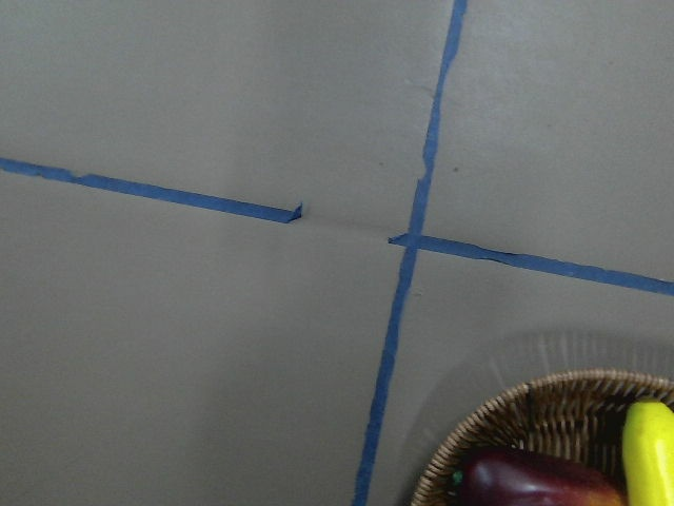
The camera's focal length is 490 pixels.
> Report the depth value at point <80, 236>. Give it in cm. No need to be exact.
Approx. 37 centimetres
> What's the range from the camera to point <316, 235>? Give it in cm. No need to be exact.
Approx. 36 centimetres
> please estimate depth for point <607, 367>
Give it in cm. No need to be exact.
Approx. 33 centimetres
